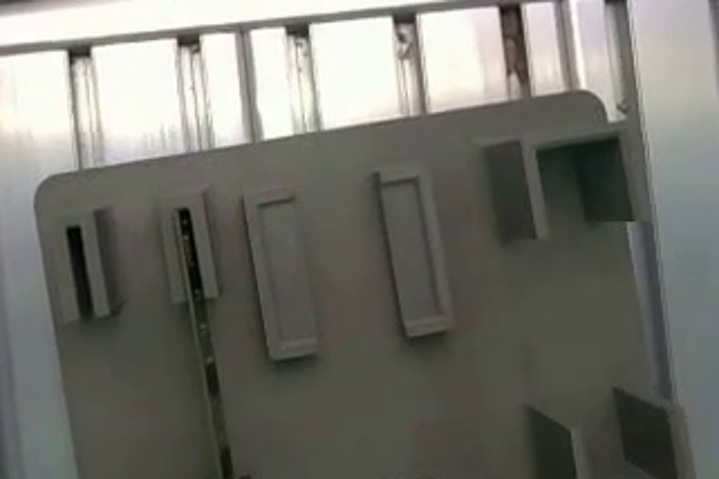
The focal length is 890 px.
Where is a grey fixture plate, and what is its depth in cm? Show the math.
Location: (424, 379)
Endpoints: (79, 461), (651, 368)
Apparent span = √((651 - 79)² + (461 - 368)²) = 580 px
True span ≈ 20.7 cm
Distance from the camera = focal length × true span / apparent span = 890 × 20.7 / 580 = 31.8 cm
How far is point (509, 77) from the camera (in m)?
0.333
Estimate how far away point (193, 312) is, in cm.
28.9
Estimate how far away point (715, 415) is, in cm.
32.6
